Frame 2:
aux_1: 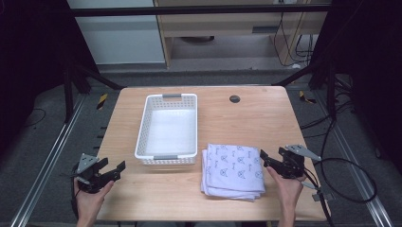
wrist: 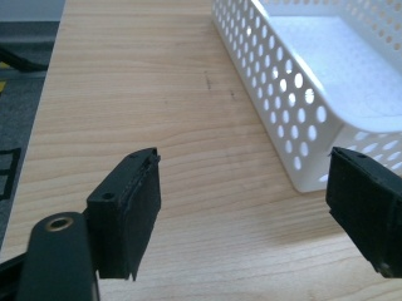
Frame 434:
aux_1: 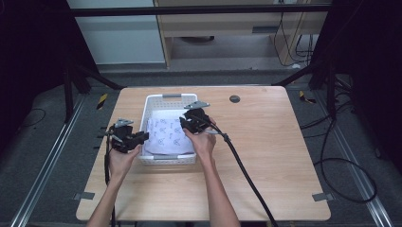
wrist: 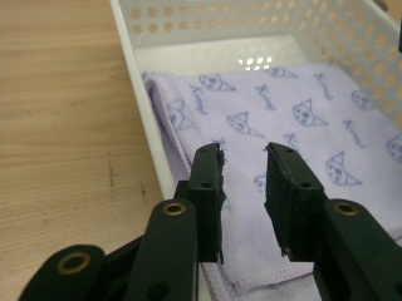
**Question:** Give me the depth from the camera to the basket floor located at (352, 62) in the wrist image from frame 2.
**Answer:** 31.0 cm.

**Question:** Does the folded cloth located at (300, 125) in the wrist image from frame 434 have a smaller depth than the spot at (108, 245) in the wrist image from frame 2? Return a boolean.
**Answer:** False

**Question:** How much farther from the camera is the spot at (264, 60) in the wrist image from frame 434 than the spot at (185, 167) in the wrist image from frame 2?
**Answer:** 8.2 cm.

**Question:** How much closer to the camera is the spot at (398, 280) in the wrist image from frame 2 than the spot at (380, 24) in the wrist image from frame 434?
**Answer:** 5.6 cm.

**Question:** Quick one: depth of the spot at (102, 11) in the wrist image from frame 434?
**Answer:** 30.4 cm.

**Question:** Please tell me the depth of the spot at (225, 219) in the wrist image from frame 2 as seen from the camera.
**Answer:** 18.1 cm.

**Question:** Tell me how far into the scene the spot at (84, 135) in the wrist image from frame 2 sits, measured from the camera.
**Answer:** 22.0 cm.

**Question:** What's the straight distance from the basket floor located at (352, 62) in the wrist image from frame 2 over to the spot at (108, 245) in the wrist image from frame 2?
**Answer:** 33.9 cm.

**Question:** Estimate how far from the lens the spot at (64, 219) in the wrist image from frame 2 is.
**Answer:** 6.8 cm.

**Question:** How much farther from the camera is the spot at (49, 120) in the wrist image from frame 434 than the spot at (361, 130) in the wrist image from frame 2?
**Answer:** 9.3 cm.

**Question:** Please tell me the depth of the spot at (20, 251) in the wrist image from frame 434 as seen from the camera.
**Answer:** 17.1 cm.

